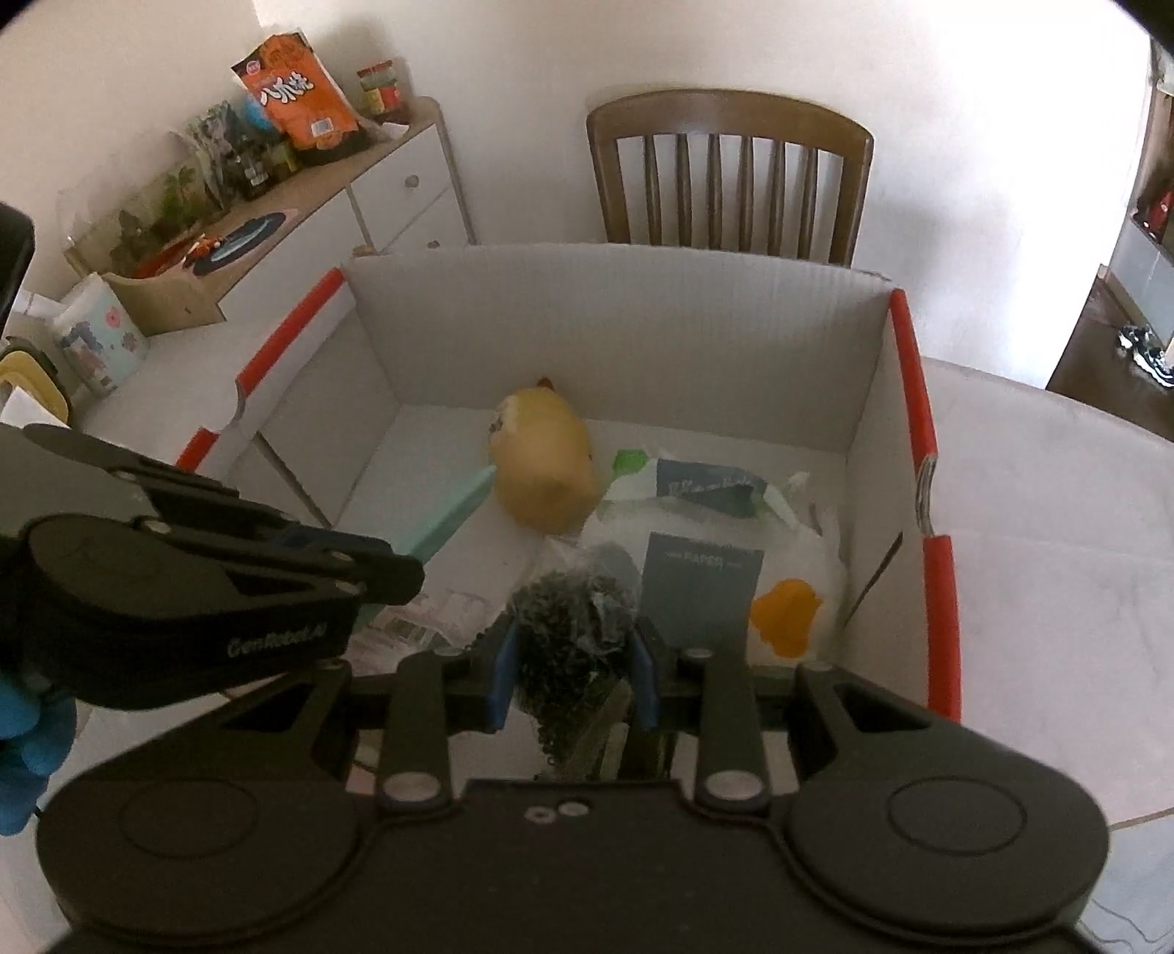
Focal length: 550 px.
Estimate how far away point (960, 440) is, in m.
0.264
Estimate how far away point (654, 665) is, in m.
0.102
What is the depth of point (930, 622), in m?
0.117
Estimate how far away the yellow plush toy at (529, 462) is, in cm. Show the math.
Physical size ≈ 4.5 cm
Edge pixels: (495, 472), (591, 446)
Size in the image = √((591 - 495)² + (472 - 446)²) = 99 px
Depth = focal length · physical size / size in the image = 550 · 4.5 / 99 = 25.0 cm
